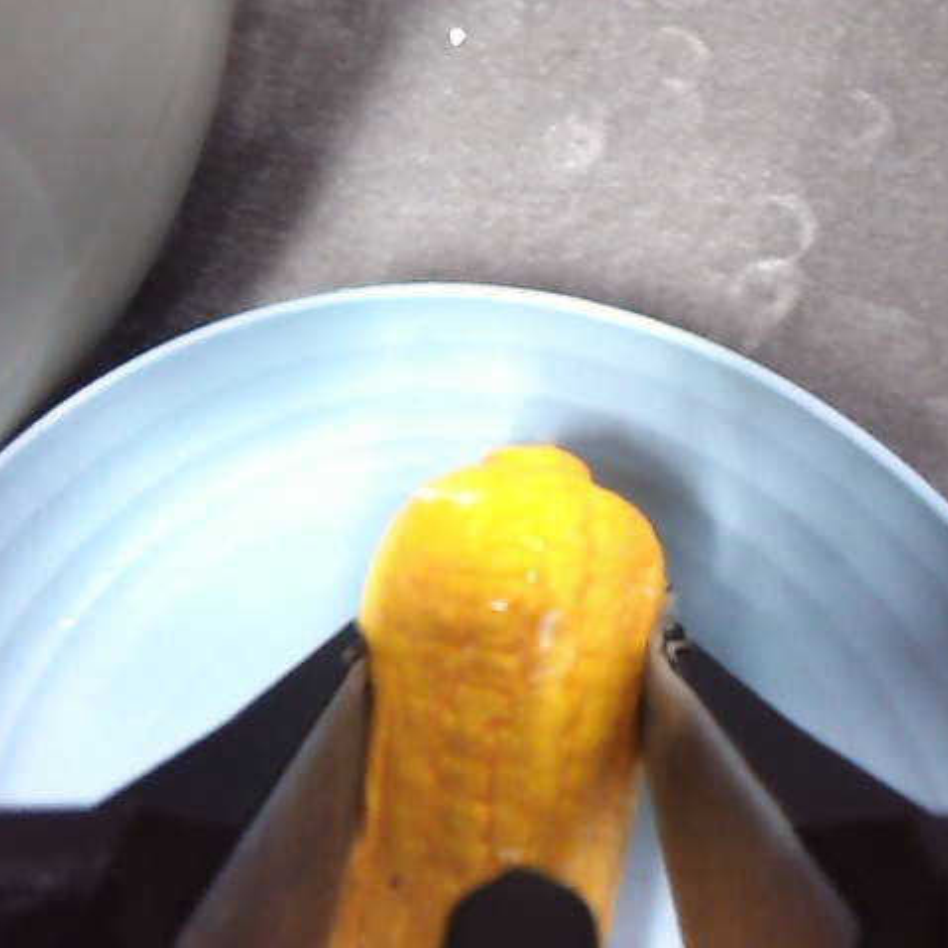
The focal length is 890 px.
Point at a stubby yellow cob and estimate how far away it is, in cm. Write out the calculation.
Pixel: (512, 609)
Edge pixels: (374, 690), (635, 714)
Apparent size = sqrt((635 - 374)^2 + (714 - 690)^2) = 262 px
Real size: about 3.4 cm
Depth = focal length * real size / apparent size = 890 * 3.4 / 262 = 11.5 cm
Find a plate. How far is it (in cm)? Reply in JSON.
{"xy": [163, 546], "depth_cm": 15.6}
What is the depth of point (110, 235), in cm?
14.2
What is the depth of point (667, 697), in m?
0.110
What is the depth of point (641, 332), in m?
0.132
